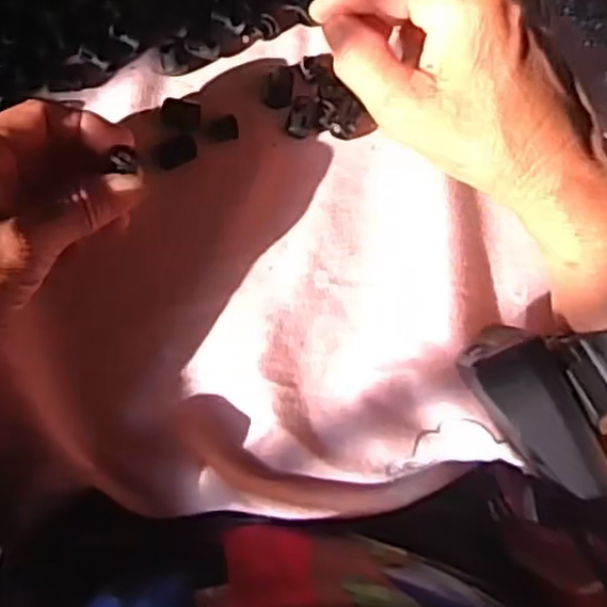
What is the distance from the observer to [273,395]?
1.163 ft

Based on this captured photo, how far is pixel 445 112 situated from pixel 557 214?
5.7cm

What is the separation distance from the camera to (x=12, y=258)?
10.85 inches

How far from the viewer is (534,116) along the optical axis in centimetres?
29.9

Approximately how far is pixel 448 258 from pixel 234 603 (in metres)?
0.17

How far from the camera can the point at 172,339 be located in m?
0.35

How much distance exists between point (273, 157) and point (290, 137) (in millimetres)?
14

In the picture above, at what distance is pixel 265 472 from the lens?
0.35 m

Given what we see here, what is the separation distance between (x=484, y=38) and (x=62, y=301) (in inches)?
8.23

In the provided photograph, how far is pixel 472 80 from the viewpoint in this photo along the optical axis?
297 millimetres

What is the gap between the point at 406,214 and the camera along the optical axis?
38.0 cm

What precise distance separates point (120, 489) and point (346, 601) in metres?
0.10

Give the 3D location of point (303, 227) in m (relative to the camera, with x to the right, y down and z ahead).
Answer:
(-0.001, -0.039, 0.373)

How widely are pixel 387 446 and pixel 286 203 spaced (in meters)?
0.12

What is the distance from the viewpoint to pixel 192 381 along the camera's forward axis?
1.156ft

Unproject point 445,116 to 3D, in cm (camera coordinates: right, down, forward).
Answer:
(5.5, -7.5, 30.4)

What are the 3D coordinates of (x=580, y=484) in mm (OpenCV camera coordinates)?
(107, 67, 348)

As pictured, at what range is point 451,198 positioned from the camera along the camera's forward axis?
0.38 metres
